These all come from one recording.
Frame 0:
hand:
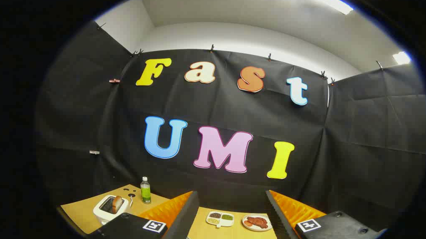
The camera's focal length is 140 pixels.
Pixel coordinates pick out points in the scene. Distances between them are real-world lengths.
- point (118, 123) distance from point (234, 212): 47.7 inches
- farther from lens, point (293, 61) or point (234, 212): point (293, 61)
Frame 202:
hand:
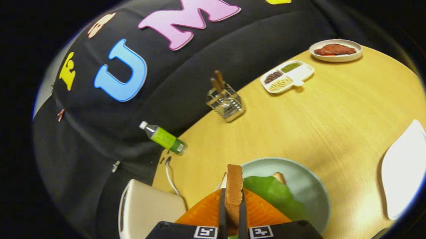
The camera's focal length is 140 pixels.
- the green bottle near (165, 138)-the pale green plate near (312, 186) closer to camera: the pale green plate
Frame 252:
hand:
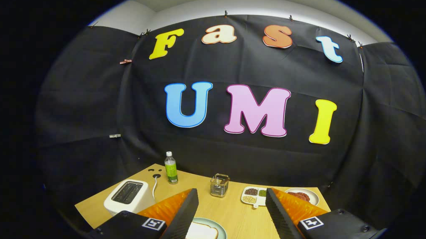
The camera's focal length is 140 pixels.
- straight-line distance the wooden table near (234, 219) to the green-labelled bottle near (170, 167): 17.3 inches
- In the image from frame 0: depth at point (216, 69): 40.5 inches
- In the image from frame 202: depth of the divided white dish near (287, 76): 13.3 inches
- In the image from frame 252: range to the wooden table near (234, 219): 15.6 inches
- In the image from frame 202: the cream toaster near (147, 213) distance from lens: 6.6 inches
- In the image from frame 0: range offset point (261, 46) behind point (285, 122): 10.5 inches
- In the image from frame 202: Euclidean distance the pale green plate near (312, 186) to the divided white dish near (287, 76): 13.2 inches
